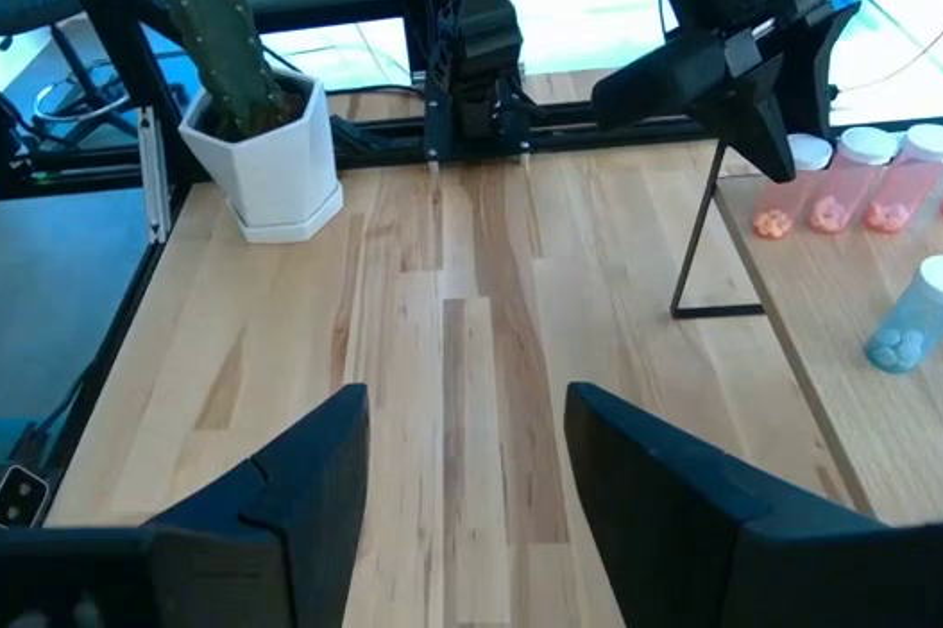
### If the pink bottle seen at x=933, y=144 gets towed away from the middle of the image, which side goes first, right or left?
Right

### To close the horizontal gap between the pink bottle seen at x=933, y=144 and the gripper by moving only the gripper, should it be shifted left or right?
Right

